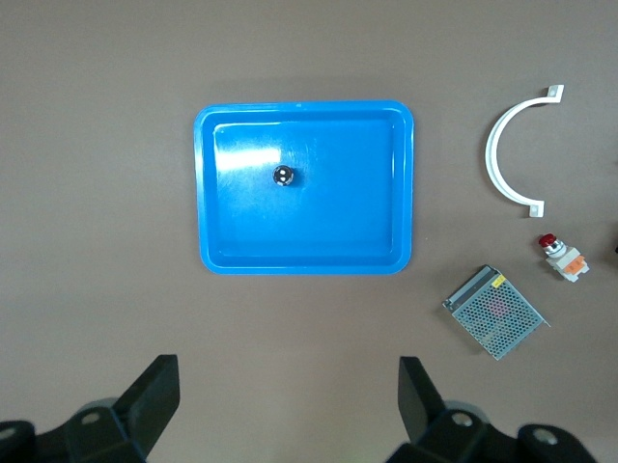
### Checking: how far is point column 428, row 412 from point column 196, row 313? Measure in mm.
581 mm

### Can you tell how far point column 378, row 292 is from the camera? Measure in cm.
62 cm

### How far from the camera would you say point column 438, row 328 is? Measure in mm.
630 mm

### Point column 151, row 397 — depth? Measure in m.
0.12 m

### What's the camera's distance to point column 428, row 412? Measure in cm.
11 cm

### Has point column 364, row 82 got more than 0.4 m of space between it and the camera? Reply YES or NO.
YES

